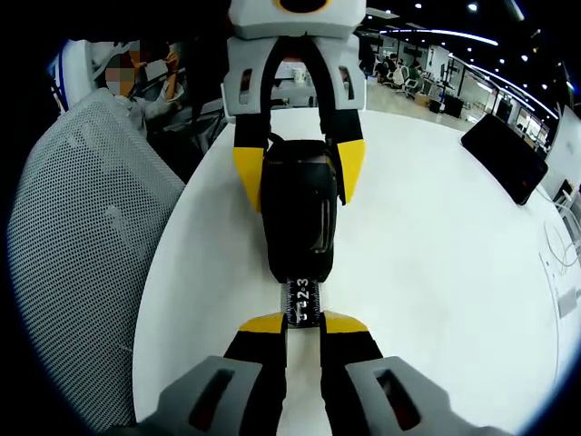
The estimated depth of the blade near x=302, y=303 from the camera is 122 millimetres.
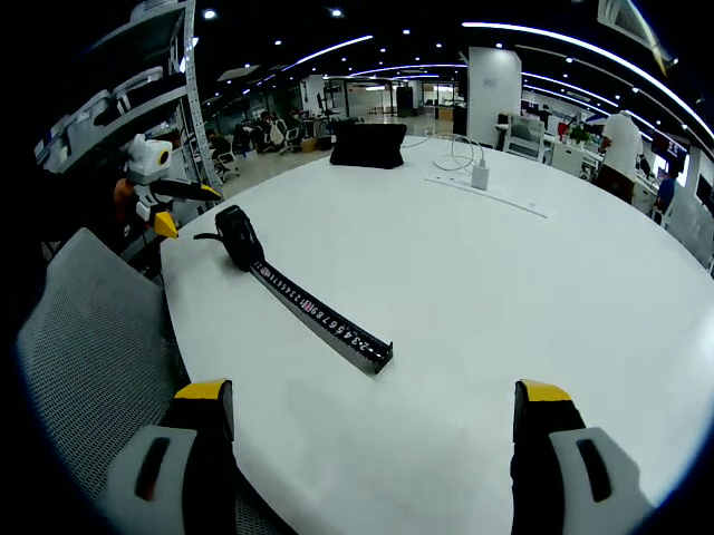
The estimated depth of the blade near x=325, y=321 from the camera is 226 millimetres.
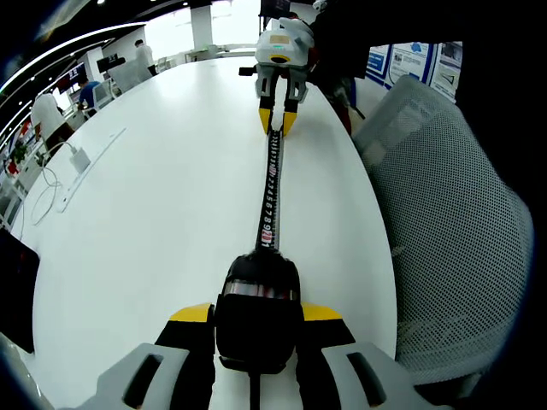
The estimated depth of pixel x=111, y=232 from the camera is 190 millimetres.
